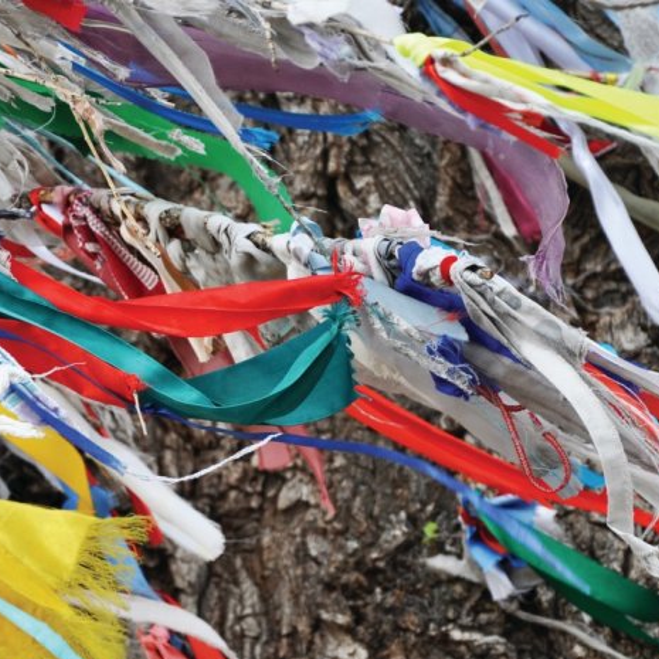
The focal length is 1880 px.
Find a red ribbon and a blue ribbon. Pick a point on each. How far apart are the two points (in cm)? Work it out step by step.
Red ribbon: at (466, 457), depth ≈ 97.1 cm
Blue ribbon: at (301, 116), depth ≈ 105.5 cm
Gap in the image plane ≈ 20.5 cm
Depth gap = 105.5 − 97.1 = 8.4 cm
Straight-line distance = √(gap in the image plane² + depth gap²) = √(20.5² + 8.4²) = 22.2 cm
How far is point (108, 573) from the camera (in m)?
0.895
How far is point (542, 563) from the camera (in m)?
1.121
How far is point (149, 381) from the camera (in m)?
0.869
